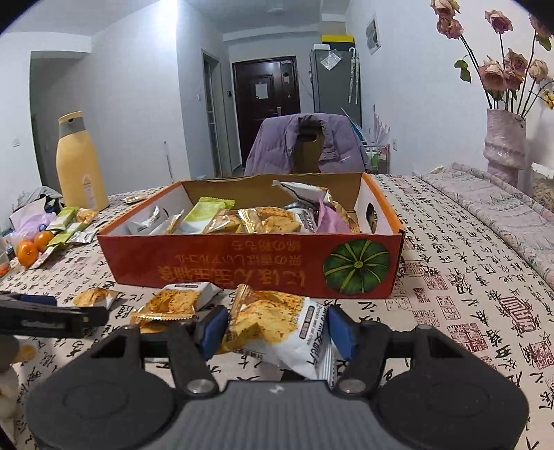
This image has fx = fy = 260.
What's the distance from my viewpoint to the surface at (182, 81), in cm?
Around 227.4 cm.
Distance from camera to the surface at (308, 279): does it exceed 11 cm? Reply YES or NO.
YES.
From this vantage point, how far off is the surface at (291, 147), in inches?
Around 45.0 in.
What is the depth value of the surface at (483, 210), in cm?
Around 36.7 cm.
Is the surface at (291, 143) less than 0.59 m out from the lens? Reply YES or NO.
NO.
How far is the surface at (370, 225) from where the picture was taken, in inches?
Around 12.1 in.
